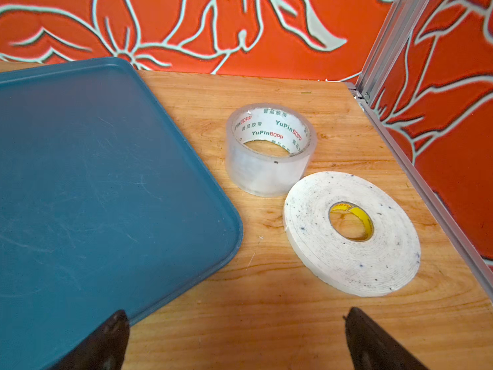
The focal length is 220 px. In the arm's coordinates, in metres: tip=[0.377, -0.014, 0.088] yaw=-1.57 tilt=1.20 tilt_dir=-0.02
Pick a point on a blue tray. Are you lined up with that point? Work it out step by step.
Blue tray: pixel (47, 189)
Going straight down, the gripper lands at: (233, 352)
Gap right in the image ≈ -0.177 m
Gap up in the image ≈ 0.115 m
Image right, in the arm's axes = (cos(yaw), sin(yaw)) = (cos(-1.57), sin(-1.57)) = (0.001, -1.000)
Image up, in the arm's axes = (-sin(yaw), cos(yaw)) = (1.000, 0.001)
Move = gap right × image right + gap up × image up = -0.177 × (0.001, -1.000) + 0.115 × (1.000, 0.001) = (0.115, 0.177) m
New position = tip + move = (0.377, -0.014) + (0.115, 0.177) = (0.492, 0.163) m
Distance to move = √(0.115² + 0.177²) = 0.211 m
Lined up (within 0.02 m)? 0.211 ≥ 0.02, so no
